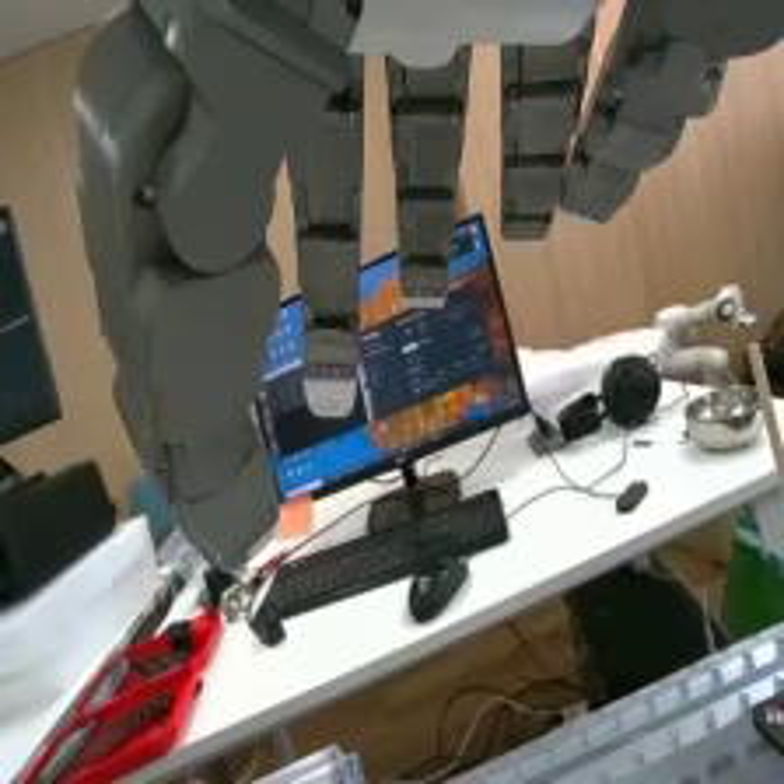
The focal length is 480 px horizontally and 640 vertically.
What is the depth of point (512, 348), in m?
0.978
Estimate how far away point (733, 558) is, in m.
1.168
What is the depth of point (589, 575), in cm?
64.0
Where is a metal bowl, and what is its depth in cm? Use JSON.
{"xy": [722, 421], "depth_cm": 73.4}
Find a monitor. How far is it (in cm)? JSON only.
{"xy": [428, 379], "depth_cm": 99.2}
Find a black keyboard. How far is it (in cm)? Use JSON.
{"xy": [477, 523], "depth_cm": 81.2}
